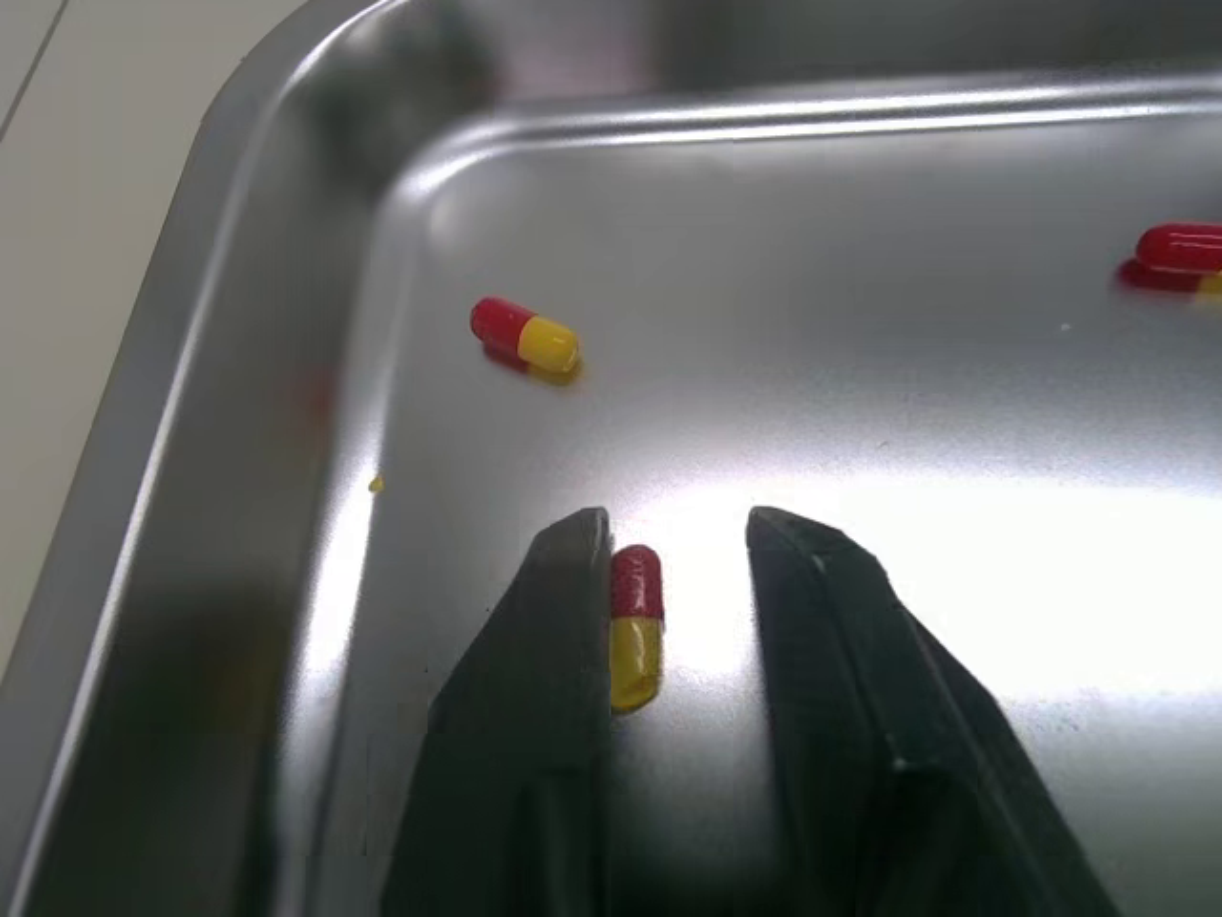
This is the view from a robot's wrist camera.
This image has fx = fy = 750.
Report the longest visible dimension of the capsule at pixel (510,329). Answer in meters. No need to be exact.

around 0.02 meters

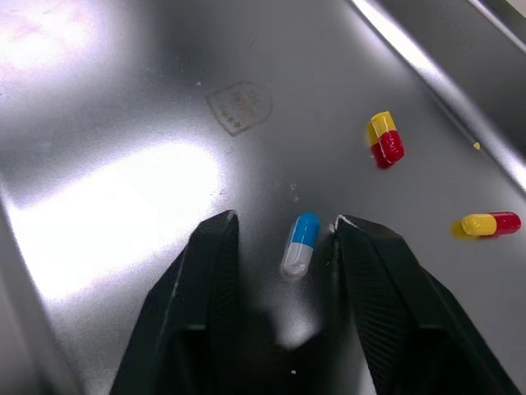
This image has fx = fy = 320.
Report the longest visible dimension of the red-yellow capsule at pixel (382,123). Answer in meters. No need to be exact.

around 0.02 meters

